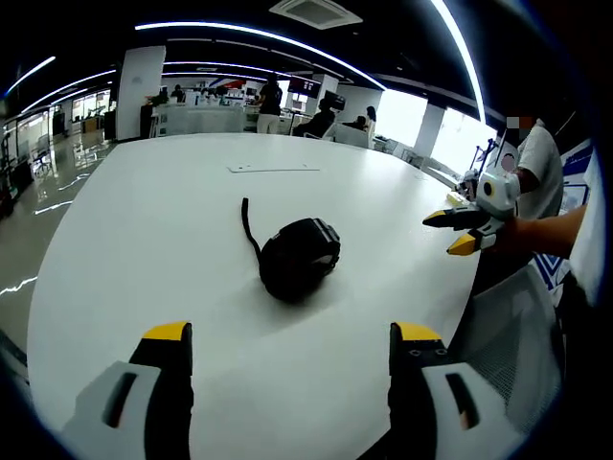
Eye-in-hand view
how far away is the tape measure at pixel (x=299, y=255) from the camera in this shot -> Approx. 0.189 m.
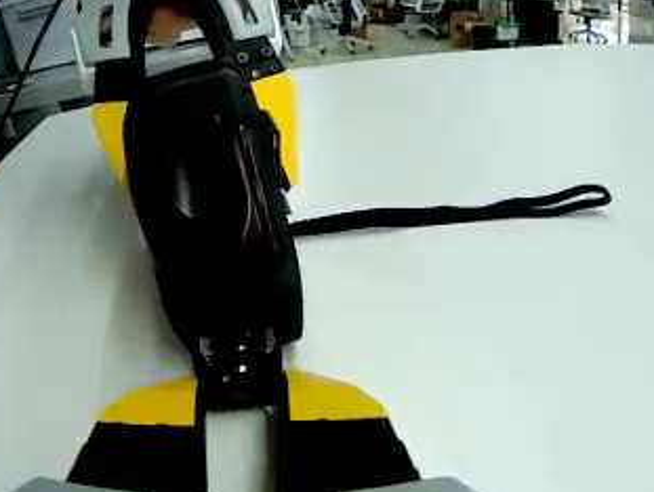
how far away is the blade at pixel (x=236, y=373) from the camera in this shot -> Approx. 0.120 m.
